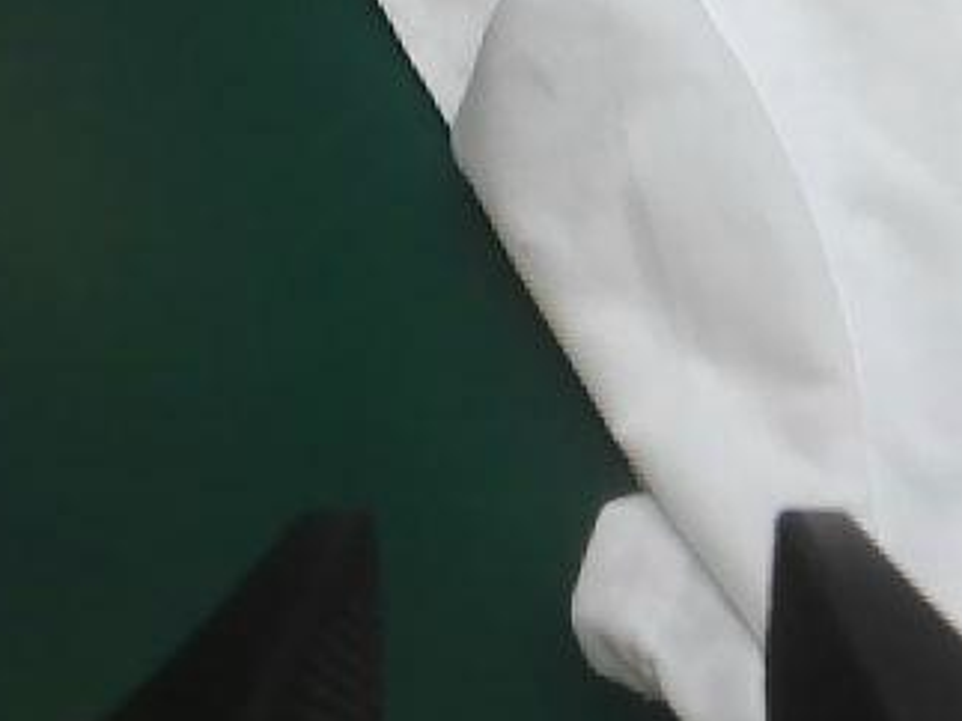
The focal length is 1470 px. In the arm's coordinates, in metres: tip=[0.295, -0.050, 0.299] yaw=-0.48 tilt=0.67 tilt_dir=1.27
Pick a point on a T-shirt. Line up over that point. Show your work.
T-shirt: pixel (656, 227)
Going straight down, the gripper lands at: (711, 651)
Gap right in the image: about -0.008 m
Gap up in the image: about 0.092 m
Image right, in the arm's axes = (cos(yaw), sin(yaw)) = (cos(-0.48), sin(-0.48)) = (0.887, -0.462)
Image up, in the arm's axes = (-sin(yaw), cos(yaw)) = (0.462, 0.887)
Move = gap right * image right + gap up * image up = -0.008 * (0.887, -0.462) + 0.092 * (0.462, 0.887) = (0.035, 0.085) m
Target = tip + move = (0.295, -0.050) + (0.035, 0.085) = (0.330, 0.035) m
Distance to move = sqrt(0.035^2 + 0.085^2) = 0.092 m
Lined up already (within 0.02 m)? 0.092 >= 0.02, so no
